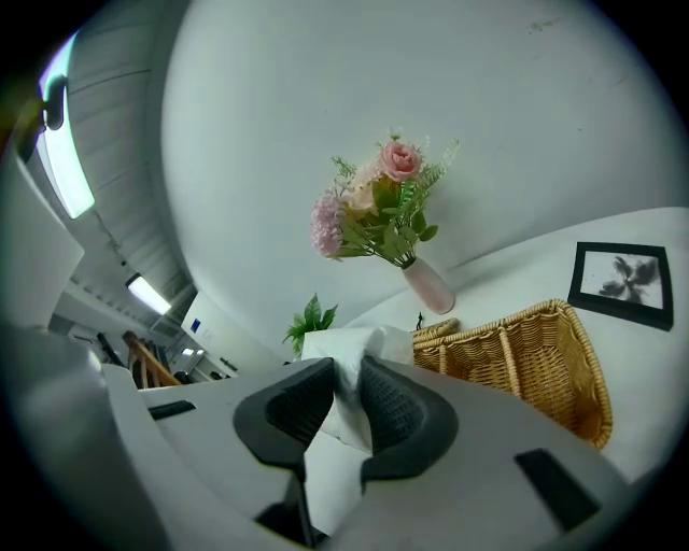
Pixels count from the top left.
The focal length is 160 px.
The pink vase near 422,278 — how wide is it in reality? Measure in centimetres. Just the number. 5.2
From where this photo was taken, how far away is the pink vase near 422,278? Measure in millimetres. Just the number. 274
